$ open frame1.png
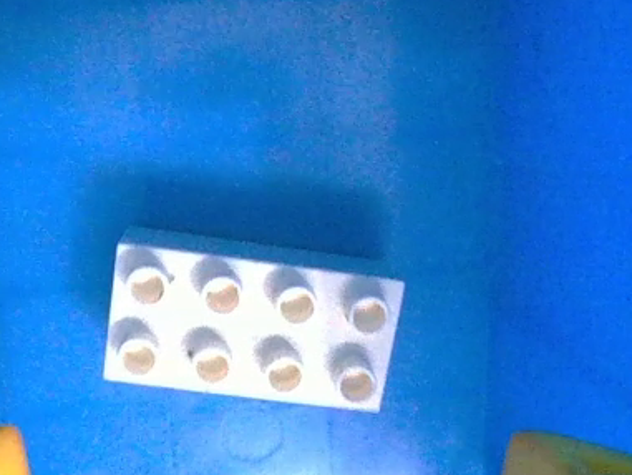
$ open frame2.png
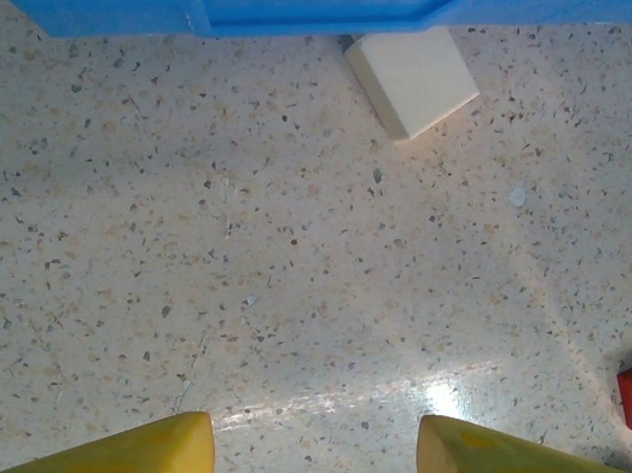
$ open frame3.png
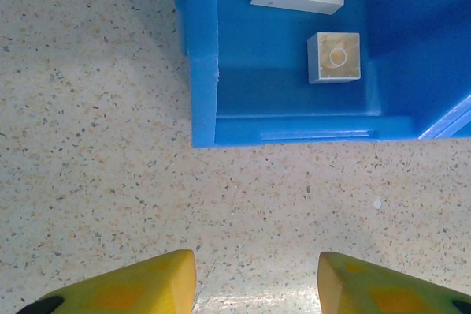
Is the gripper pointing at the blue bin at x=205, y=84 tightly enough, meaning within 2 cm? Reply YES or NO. NO
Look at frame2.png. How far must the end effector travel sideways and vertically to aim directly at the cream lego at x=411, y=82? 3.3 cm right; 5.6 cm up
